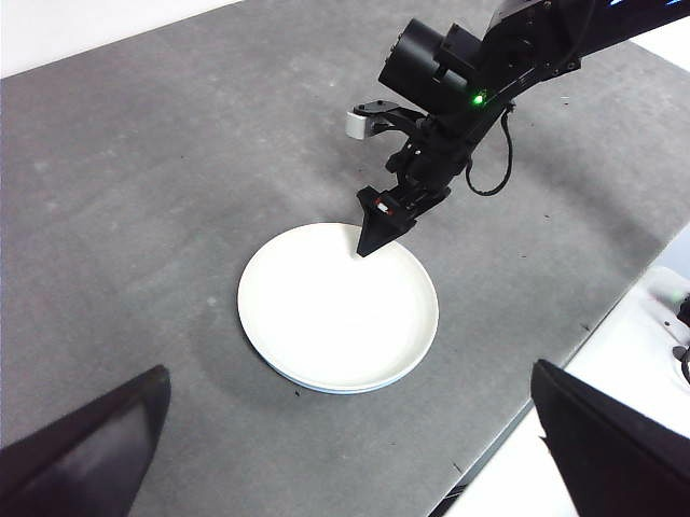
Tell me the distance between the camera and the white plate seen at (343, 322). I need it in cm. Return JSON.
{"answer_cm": 50.3}
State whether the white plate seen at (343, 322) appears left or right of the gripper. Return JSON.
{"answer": "left"}
